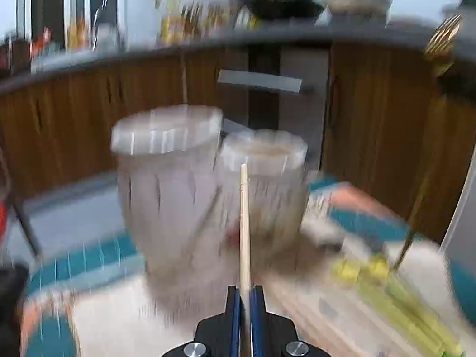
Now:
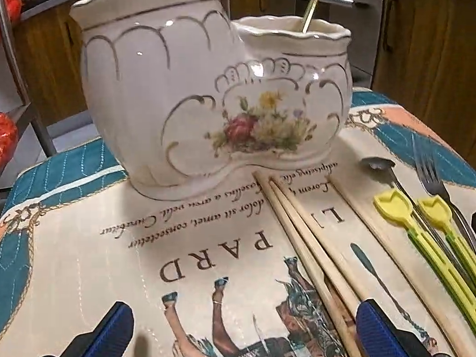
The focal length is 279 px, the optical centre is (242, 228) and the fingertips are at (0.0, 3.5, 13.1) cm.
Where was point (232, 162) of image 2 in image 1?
[228, 256]
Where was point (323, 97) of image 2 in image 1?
[289, 202]
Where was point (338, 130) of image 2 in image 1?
[300, 224]
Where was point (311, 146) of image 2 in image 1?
[282, 240]
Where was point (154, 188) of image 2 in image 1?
[173, 277]
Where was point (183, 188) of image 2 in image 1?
[195, 276]
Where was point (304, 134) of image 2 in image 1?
[277, 232]
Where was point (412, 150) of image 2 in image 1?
[357, 224]
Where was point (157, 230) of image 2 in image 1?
[182, 307]
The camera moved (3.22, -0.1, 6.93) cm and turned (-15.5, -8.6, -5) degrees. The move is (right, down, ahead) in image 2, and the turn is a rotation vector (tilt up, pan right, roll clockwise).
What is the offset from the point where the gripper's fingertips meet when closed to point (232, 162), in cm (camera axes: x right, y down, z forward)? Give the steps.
Match in image 1: (228, 256)
Lens distortion: small
With the camera's turn undone = (228, 256) rotated by (15.5, 8.6, 5) degrees = (271, 180)
Parallax in x = 271 − 232 = 39 px
Pixels from centre = 271 − 242 = 29 px
Depth = (focal length × move right − pixels from centre × move ahead) / parallax = (279 × 3.22 − 29 × 6.93) / 39 = (898.38 − 200.97) / 39 = 697.41 / 39 = 17.9 cm
Right of the camera = (x − centre x) × depth / focal length = (232 − 242) × 17.9 / 279 = -0.6 cm
Down from the camera = (y − centre y) × depth / focal length = (162 − 228) × 17.9 / 279 = -4.2 cm
From the fingertips = (right, down, depth) − fingertips = (-0.6, -4.2, 17.9) − (0.0, 3.5, 13.1) = (-0.6, -7.7, 4.8) cm
Is that point where the fingertips would close? no
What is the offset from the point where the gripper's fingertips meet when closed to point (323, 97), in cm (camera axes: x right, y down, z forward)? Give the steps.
Match in image 1: (289, 202)
Lens distortion: too large to triangulate
Depth ≈ 14.2 cm
Right of the camera ≈ 4.6 cm
Down from the camera ≈ -7.5 cm
From the fingertips = (right, down, depth) − fingertips = (4.6, -7.5, 14.2) − (0.0, 3.5, 13.1) = (4.6, -11.0, 1.1) cm
Is that point where the fingertips would close? no
